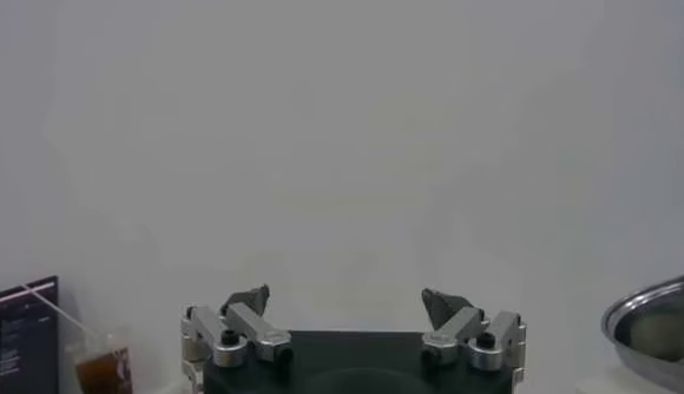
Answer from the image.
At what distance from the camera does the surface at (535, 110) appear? Looking through the camera, the surface at (535, 110) is about 63.9 centimetres away.
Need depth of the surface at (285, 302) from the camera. In this image, the depth of the surface at (285, 302) is roughly 66.8 centimetres.
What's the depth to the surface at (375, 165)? The z-distance from the camera to the surface at (375, 165) is 65.8 centimetres.
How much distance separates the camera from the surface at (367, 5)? The distance from the camera to the surface at (367, 5) is 65.2 centimetres.
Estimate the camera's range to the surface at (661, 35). The surface at (661, 35) has a depth from the camera of 62.8 centimetres.
